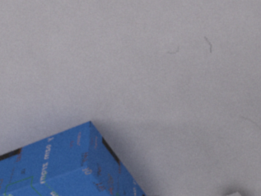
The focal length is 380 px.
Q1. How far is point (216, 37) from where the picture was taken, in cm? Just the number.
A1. 18.2

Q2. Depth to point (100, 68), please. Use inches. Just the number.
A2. 7.5

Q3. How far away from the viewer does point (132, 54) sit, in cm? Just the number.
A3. 18.6

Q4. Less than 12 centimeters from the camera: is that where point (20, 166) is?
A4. no

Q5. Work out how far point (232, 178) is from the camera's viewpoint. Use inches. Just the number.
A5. 9.7

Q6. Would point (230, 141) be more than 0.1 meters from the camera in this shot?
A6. yes

